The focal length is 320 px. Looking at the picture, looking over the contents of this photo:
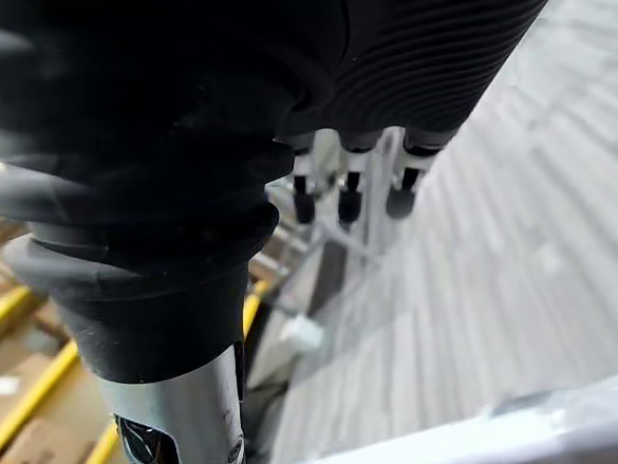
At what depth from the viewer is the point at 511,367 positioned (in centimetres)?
67.6

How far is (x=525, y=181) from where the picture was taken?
0.92 meters

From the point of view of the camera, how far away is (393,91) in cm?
7.7

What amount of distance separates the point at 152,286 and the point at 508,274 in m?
0.92

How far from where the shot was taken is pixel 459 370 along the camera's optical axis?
779 millimetres

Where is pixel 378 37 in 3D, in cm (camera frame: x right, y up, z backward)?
(1.3, 3.6, -6.3)

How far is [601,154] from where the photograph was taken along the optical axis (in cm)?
77.0

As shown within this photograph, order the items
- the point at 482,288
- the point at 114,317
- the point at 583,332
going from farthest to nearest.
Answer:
1. the point at 482,288
2. the point at 583,332
3. the point at 114,317

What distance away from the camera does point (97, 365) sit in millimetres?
65

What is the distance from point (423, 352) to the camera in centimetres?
90.6

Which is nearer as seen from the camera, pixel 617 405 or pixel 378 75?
pixel 378 75

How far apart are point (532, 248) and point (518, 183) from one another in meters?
0.24

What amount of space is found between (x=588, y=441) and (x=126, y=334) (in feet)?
0.43

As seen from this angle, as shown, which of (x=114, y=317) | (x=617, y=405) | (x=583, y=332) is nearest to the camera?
(x=114, y=317)

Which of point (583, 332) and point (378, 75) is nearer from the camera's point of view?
point (378, 75)

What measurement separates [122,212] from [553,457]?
0.13m

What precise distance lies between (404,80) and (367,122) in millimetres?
18

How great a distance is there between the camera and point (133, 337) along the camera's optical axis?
2.50 inches

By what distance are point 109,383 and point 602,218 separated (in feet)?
3.00

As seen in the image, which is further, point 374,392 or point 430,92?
point 374,392

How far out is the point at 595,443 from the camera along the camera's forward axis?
0.300 ft

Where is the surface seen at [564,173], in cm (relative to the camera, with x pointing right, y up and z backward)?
(64.6, 14.5, -82.4)

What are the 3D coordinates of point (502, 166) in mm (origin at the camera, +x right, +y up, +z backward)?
(609, 204, -1030)
